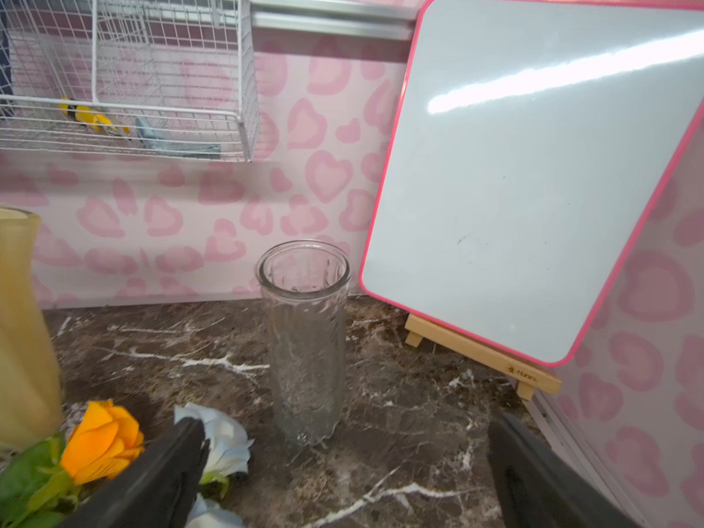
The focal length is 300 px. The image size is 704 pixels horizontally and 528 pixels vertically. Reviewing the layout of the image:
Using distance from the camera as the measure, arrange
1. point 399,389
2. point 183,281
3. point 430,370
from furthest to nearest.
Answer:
point 183,281, point 430,370, point 399,389

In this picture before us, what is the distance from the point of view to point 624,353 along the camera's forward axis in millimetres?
359

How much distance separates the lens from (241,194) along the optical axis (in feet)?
1.50

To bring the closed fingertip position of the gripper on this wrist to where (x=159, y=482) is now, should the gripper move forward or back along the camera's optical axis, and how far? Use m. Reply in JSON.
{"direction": "back", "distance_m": 0.023}

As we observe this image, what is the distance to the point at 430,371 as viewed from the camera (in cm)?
41.0

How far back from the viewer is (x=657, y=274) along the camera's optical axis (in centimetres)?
32.6

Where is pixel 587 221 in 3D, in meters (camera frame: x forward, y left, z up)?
(0.327, -0.252, 0.042)

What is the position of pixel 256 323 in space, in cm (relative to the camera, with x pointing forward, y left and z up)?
(45.7, 15.1, -8.7)

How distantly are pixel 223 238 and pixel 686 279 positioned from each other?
0.58 metres

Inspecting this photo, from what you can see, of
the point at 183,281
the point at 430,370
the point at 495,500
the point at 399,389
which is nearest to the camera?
the point at 495,500

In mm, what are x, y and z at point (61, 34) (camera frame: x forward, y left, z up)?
(326, 332, 243)

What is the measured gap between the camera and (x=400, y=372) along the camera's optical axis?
1.323ft

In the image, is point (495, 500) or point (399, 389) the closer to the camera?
point (495, 500)

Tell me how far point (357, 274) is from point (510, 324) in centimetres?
26.8

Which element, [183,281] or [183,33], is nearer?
[183,33]

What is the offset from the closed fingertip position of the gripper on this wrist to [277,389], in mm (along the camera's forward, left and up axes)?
(191, 70, -63)

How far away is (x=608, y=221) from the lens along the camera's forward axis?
1.048ft

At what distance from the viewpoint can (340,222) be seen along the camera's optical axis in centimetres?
50.7

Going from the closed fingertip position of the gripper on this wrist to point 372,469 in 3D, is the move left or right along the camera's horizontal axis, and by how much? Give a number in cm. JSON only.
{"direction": "right", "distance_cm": 2.3}

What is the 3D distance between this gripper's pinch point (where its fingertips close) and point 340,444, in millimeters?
264

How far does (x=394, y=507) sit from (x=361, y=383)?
5.10 inches

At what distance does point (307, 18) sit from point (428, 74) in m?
0.15

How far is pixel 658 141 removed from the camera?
291mm

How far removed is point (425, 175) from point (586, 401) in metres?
0.35

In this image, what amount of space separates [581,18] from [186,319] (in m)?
0.59

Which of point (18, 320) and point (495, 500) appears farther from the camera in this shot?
point (495, 500)

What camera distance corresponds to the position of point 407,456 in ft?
1.05
